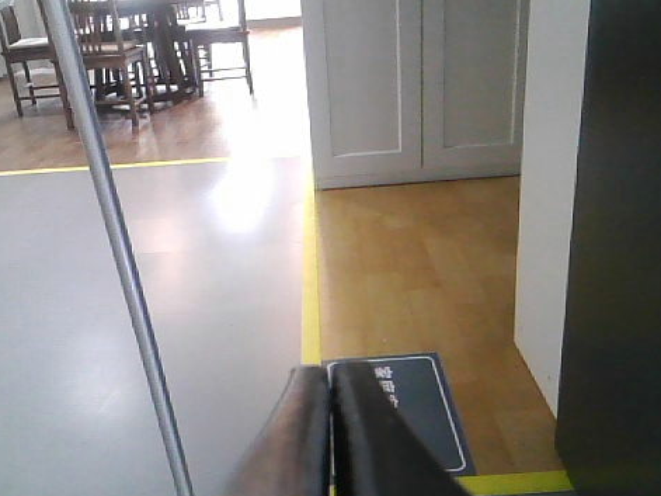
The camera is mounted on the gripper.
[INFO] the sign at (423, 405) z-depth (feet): 5.2
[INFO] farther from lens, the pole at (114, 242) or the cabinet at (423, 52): cabinet
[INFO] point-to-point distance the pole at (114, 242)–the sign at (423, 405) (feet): 3.1
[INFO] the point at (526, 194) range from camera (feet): 5.2
